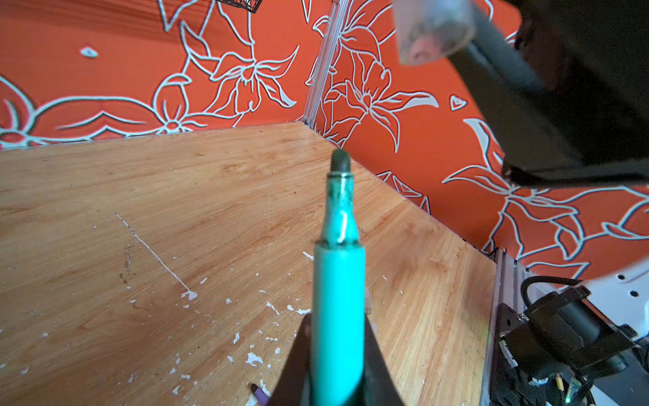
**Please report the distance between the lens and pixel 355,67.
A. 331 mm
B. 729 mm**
B

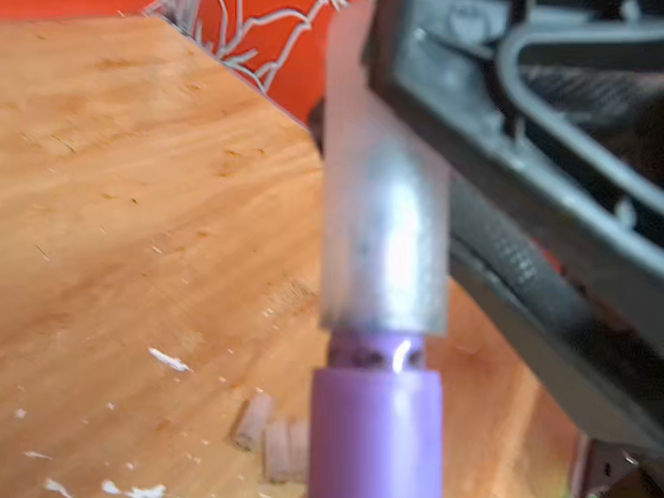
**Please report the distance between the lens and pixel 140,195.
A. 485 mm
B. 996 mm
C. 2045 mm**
A

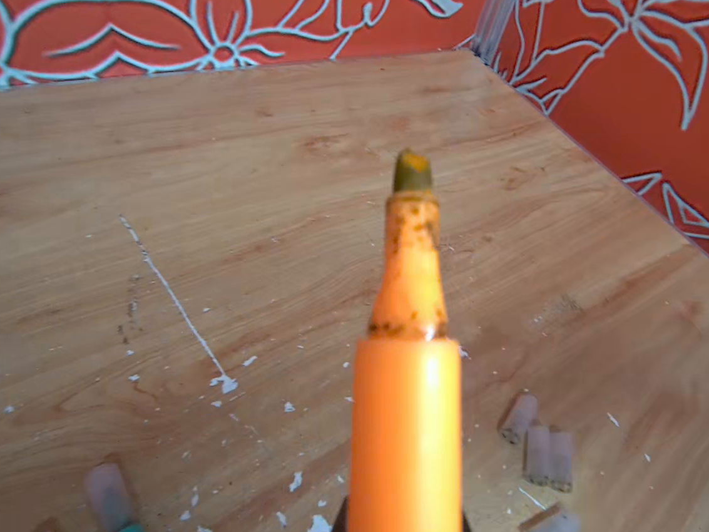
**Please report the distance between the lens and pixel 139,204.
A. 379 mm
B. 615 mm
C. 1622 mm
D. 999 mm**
A

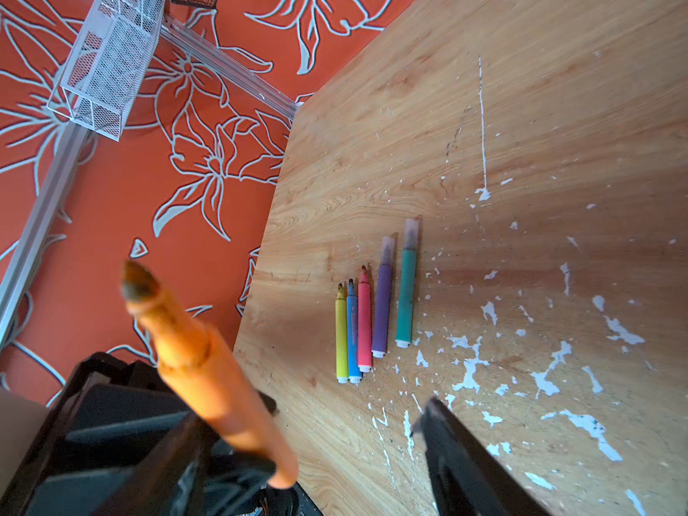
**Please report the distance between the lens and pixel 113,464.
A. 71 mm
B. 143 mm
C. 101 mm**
C

